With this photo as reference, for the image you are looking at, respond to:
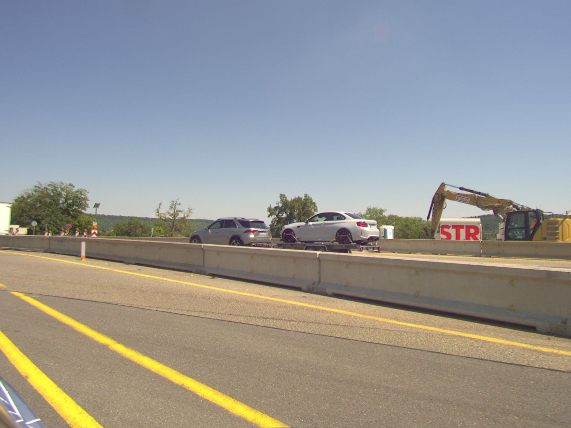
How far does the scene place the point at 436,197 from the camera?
2488cm

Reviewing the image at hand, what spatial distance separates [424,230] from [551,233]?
752 centimetres

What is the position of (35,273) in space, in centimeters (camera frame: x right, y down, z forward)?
(-707, 163, 1008)

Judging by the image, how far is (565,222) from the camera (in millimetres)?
18903

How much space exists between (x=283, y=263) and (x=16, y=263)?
434 inches

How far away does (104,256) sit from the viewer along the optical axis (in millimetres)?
13636

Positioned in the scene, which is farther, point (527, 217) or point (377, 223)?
point (527, 217)

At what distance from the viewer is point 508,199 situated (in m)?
21.9

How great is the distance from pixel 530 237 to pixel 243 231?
52.0 feet

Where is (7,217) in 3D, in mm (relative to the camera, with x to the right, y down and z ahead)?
(-20214, 215, 25965)

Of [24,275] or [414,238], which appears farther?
[414,238]

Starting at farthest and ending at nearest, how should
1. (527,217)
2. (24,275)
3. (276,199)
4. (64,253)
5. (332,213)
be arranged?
(276,199), (527,217), (64,253), (332,213), (24,275)

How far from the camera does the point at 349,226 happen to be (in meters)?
13.7

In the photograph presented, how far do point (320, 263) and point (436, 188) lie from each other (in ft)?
67.4

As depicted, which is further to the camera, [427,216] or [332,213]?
[427,216]

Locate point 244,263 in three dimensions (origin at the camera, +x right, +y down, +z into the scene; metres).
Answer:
(-1.01, 1.16, 8.67)

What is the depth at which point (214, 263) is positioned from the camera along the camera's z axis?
9.53 meters

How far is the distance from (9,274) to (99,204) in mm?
24065

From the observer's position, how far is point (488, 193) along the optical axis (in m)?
22.7

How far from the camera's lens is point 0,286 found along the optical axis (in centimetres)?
787

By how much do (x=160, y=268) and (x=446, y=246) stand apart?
14.6 m

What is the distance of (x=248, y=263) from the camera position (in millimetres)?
8532

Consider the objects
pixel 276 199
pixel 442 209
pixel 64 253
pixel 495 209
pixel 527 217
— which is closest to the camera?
pixel 64 253
